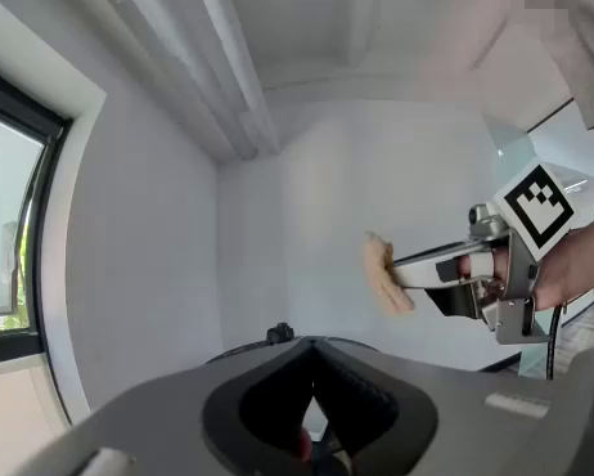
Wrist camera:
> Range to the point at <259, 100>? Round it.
About 102 cm
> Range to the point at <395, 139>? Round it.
About 146 cm
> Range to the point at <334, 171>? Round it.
About 148 cm
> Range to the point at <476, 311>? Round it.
About 13 cm
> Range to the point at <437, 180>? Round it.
About 134 cm
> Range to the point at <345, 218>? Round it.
About 139 cm
